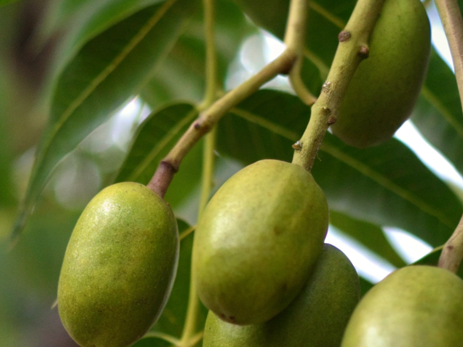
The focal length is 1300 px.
Q: The fruit stem at (213, 118) — how wide is it in reality? (Unit: cm) Return JSON.
A: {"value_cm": 0.7}
